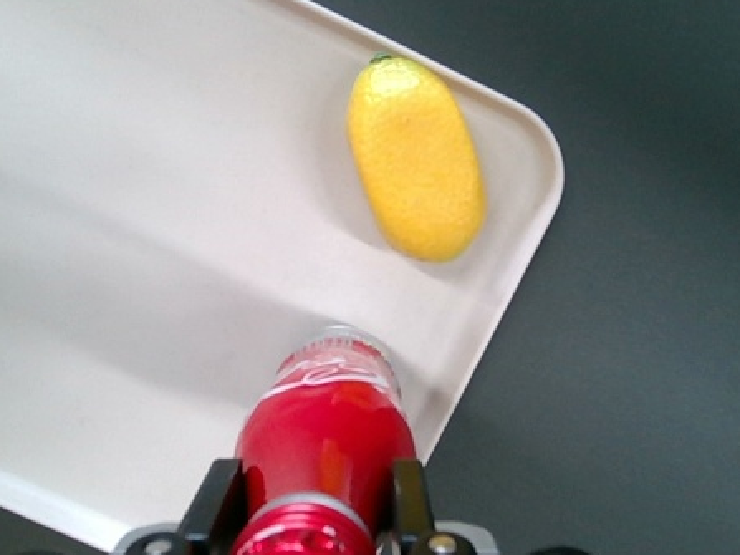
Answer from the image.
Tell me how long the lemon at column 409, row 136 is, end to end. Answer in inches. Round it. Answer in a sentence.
Physically, the lemon at column 409, row 136 is about 3 in in length.
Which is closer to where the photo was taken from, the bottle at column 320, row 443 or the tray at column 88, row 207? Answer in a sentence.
The bottle at column 320, row 443 and the tray at column 88, row 207 differ in depth, and the closer of them is the bottle.
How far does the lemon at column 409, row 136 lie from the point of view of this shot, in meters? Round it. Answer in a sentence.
The lemon at column 409, row 136 sits 0.24 m from the camera.
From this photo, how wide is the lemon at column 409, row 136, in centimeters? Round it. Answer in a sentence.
Width-wise, the lemon at column 409, row 136 comes in at 4 cm.
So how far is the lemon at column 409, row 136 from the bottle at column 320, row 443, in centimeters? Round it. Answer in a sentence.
The distance of the lemon at column 409, row 136 from the bottle at column 320, row 443 is about 14 cm.
